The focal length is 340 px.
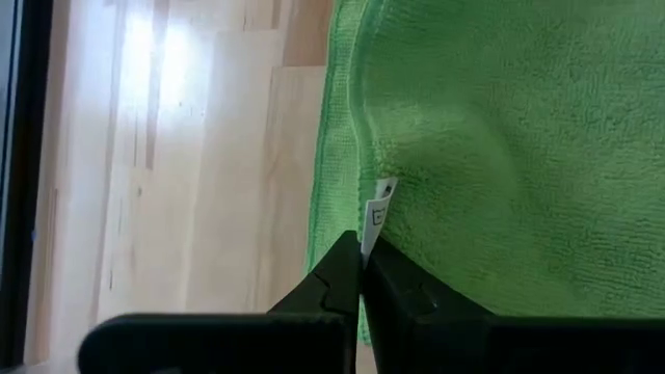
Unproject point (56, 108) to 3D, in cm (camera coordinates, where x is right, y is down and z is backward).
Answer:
(-22.9, -6.7, -27.4)

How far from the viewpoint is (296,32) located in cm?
18.0

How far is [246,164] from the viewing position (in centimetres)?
19.4

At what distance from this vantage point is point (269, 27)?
18.8 centimetres

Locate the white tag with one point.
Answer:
(379, 212)

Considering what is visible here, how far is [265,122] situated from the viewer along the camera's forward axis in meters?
0.19

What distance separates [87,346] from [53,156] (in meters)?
0.32

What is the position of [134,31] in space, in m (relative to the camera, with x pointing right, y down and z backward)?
(-0.142, -0.112, -0.236)

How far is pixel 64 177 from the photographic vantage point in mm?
269

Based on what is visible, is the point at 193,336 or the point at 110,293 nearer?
the point at 193,336

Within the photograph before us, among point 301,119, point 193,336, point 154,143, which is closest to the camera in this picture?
point 193,336

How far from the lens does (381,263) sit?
0.08 meters

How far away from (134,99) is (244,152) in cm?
10.6

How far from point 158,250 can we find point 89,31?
0.18 m

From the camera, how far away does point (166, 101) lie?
0.727ft

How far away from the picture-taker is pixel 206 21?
20.7 centimetres

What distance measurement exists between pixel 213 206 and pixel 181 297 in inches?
2.58

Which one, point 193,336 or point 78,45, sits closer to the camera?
point 193,336
